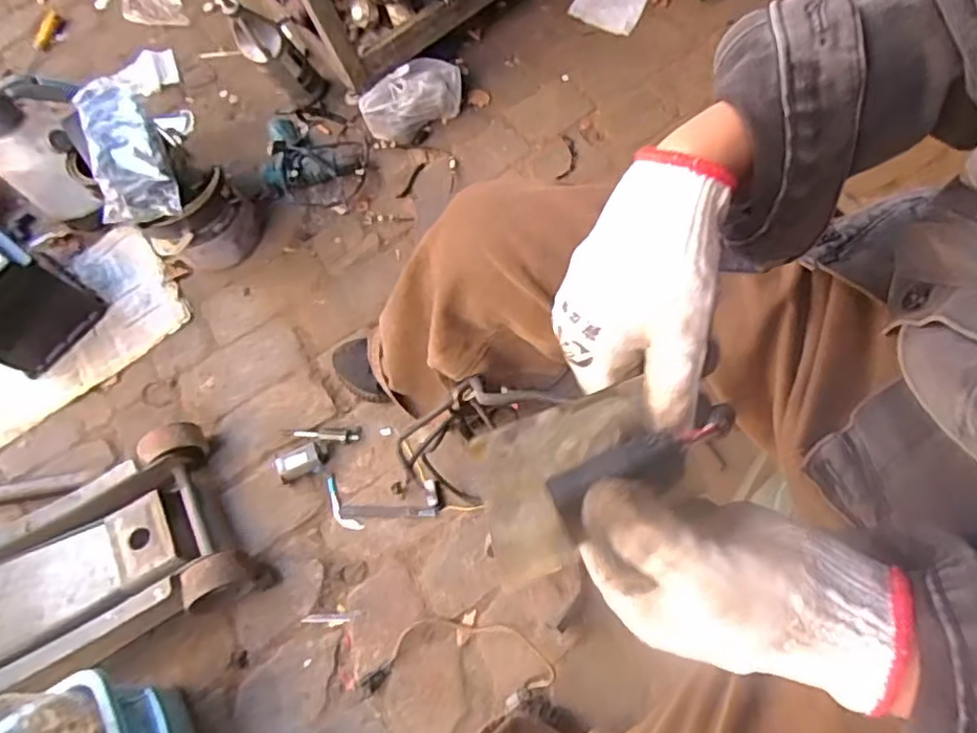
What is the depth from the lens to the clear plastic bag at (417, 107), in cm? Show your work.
Opposite edges: (366, 128), (460, 69)
Real span across the line of sight: about 20.2 cm
Span in the image = sqrt((460 - 366)^2 + (128 - 69)^2) = 111 px
Focal length: about 630 px
Depth = focal length * real span / span in the image = 630 * 20.2 / 111 = 114.6 cm
